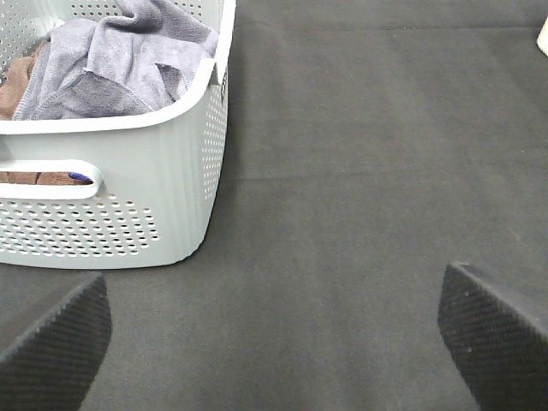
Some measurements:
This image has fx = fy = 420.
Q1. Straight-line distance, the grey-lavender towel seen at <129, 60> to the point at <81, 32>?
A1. 65mm

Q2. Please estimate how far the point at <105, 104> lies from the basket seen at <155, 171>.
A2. 163mm

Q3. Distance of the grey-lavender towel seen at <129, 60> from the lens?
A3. 490mm

